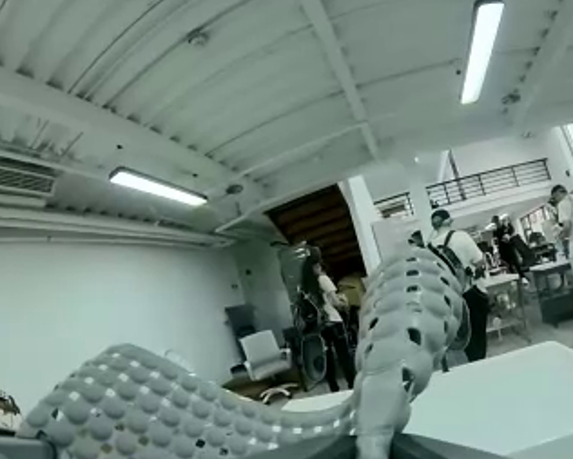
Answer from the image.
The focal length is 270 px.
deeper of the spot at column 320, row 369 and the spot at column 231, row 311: spot at column 231, row 311
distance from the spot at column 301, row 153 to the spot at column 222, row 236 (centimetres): 207
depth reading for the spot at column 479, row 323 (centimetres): 173
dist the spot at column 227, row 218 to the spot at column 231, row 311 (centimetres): 155
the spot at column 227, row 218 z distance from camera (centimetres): 446
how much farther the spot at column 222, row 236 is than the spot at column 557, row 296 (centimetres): 259
